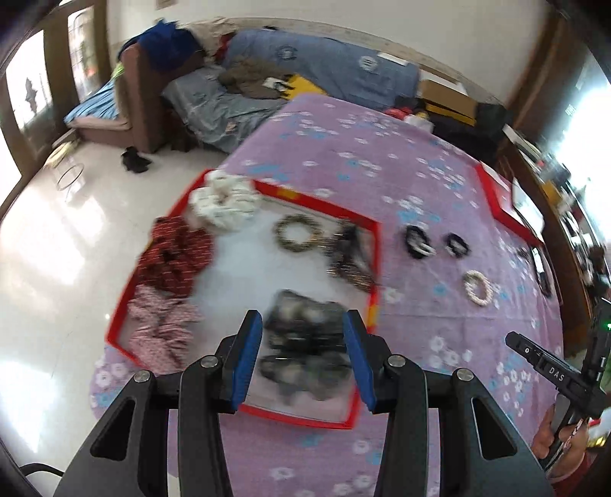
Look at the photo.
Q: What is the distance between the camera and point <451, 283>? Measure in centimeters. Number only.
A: 32.2
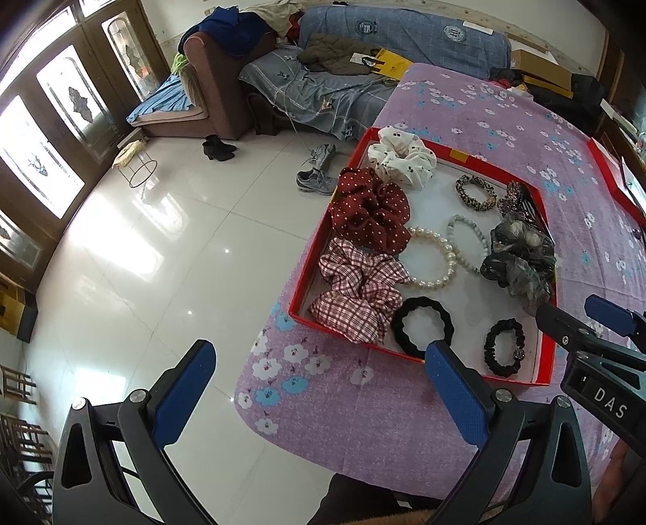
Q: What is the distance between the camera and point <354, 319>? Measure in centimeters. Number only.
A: 17.7
